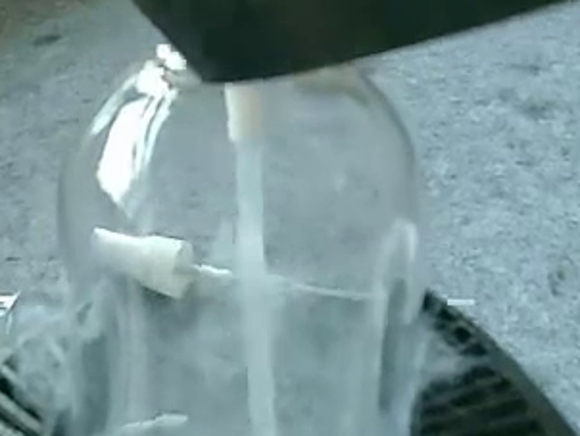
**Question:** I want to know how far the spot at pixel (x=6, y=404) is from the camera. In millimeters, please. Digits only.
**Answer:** 103

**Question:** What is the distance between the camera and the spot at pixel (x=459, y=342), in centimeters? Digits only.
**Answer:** 11.0

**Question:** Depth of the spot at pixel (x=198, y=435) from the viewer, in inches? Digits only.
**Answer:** 4.2

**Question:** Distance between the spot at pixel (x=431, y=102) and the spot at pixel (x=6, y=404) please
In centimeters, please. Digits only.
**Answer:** 37.3

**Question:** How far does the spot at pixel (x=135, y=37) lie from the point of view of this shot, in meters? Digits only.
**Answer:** 0.517

